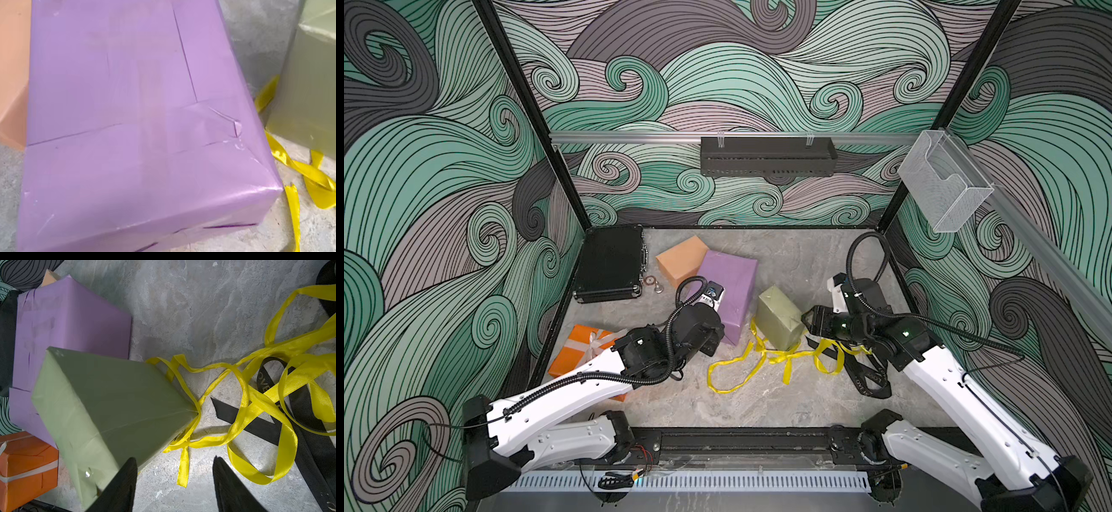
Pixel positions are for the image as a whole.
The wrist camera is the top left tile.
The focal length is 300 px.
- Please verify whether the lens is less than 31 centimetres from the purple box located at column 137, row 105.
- Yes
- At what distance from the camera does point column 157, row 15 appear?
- 25.6 centimetres
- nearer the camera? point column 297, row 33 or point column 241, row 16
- Point column 297, row 33
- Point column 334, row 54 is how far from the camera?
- 17.6 centimetres
